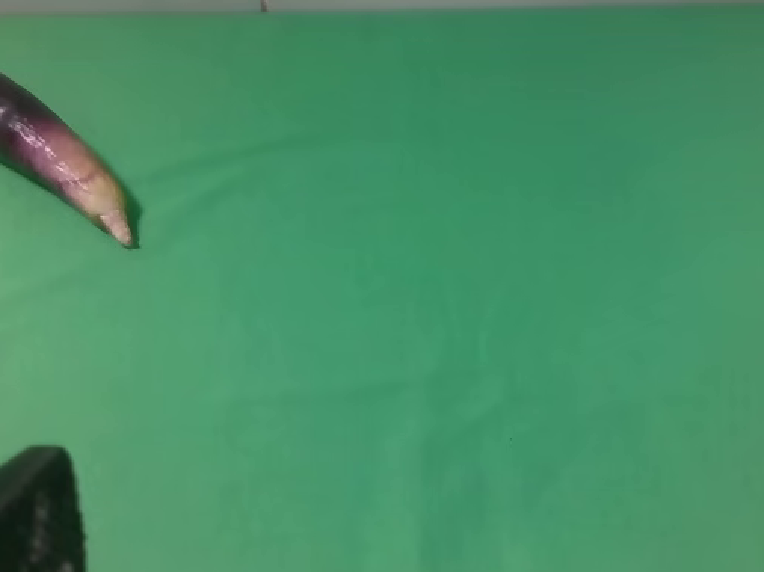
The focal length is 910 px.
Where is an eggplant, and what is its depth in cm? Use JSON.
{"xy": [35, 163], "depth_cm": 52.1}
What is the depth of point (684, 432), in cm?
41.9
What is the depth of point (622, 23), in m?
0.669
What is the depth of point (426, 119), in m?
0.591
